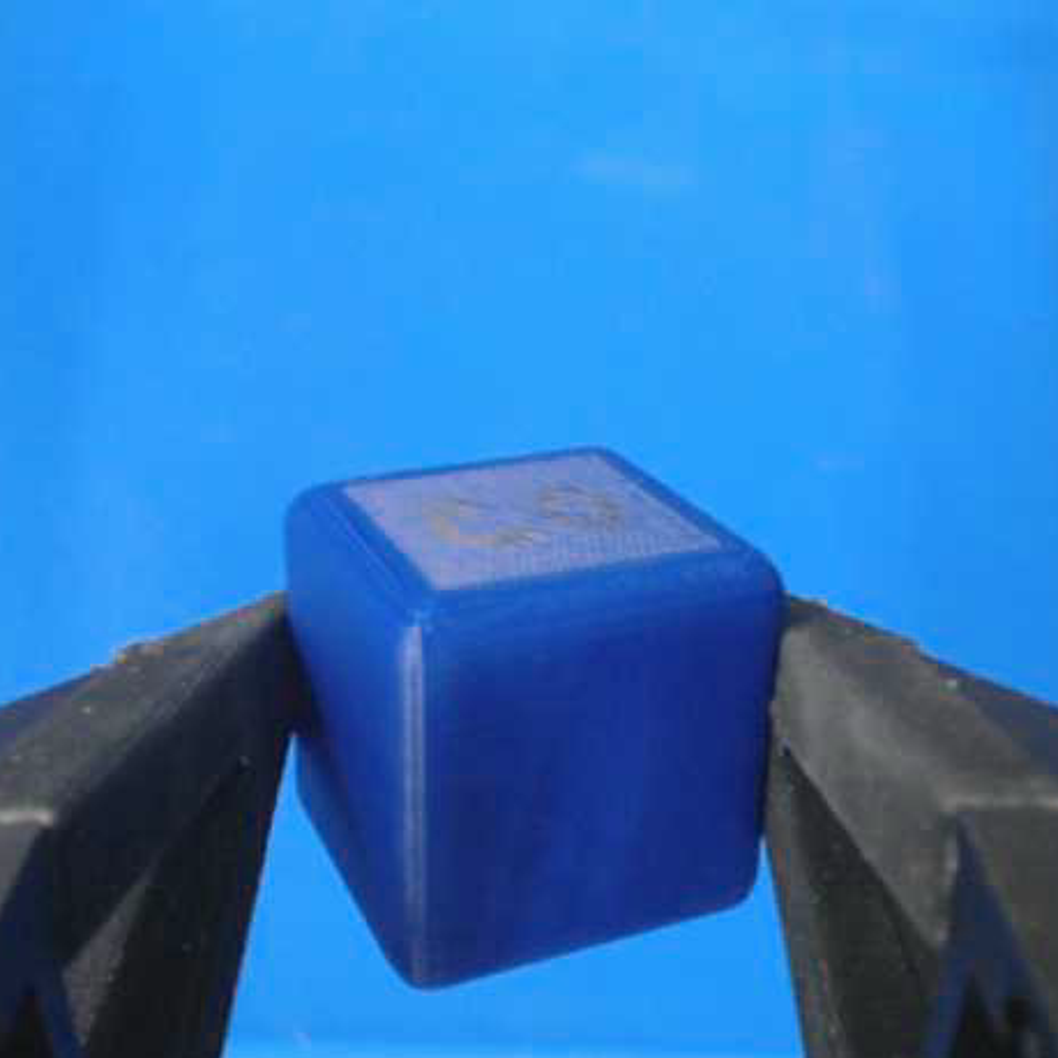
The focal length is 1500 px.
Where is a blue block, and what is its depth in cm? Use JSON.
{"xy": [526, 718], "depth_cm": 13.3}
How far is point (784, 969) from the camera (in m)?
0.338
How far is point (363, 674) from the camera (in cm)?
13.4
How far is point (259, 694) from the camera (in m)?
0.134
